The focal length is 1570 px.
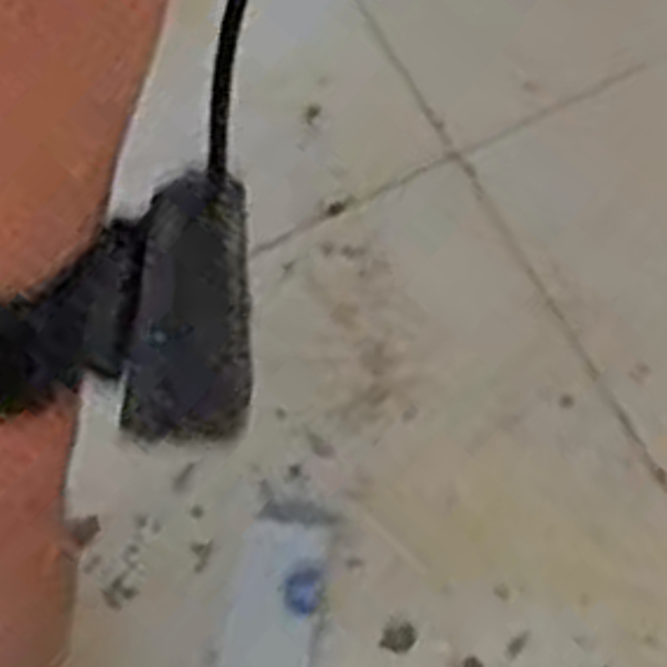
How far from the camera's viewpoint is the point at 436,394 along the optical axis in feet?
1.870

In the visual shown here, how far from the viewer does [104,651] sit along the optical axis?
53.9cm

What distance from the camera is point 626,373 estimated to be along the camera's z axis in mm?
568

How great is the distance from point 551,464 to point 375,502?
0.209 ft

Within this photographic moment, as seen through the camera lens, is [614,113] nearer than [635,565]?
No

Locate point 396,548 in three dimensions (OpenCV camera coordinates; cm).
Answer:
(2.2, 7.4, 54.6)

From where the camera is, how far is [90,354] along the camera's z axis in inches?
16.02

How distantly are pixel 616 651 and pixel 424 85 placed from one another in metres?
0.228

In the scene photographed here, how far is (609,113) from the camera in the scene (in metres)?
0.609

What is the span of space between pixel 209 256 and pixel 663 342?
22.0 centimetres

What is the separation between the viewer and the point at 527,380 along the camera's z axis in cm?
57.0

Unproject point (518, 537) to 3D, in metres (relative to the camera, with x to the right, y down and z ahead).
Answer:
(0.064, 0.070, 0.545)

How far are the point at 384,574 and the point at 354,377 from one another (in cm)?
7.3

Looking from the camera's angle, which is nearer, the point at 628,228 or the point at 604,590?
the point at 604,590

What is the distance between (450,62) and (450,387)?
0.441 ft

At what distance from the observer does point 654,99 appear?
609 millimetres

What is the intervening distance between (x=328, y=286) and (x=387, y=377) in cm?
4.1

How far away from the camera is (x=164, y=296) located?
1.355 feet

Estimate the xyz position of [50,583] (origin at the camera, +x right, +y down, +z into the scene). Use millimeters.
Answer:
(-81, 71, 457)

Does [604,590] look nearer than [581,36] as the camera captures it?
Yes

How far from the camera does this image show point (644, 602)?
21.00 inches
